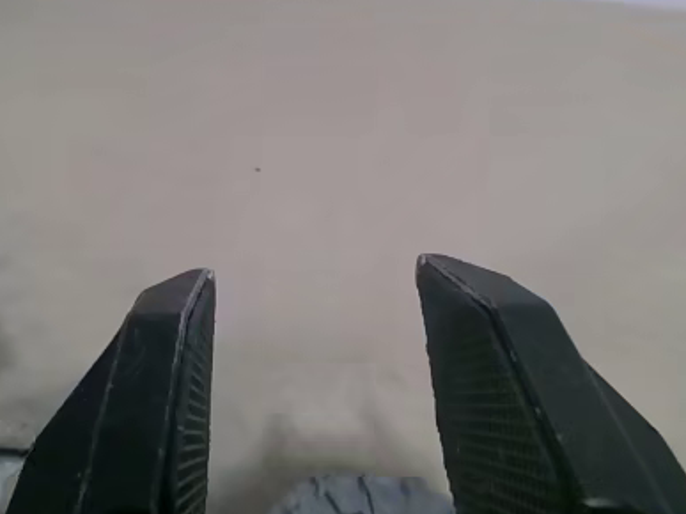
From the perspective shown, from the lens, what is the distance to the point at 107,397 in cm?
6.7

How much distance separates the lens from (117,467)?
0.061 meters

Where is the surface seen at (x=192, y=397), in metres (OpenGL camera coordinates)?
(-0.016, -0.015, -0.072)

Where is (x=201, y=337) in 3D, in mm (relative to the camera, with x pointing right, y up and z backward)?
(-17, -9, -81)

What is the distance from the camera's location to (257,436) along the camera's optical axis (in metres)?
0.269

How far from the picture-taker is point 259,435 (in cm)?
27.0

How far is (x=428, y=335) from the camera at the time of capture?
101mm

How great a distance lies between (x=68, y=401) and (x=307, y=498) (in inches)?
6.94

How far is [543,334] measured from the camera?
75 mm

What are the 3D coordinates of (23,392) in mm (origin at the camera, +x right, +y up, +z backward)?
(-135, -58, -286)

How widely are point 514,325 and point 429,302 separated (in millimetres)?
22

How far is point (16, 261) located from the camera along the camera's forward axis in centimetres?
34.5

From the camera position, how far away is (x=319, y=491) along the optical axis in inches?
9.17

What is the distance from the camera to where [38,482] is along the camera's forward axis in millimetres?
61

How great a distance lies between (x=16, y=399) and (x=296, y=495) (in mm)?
134
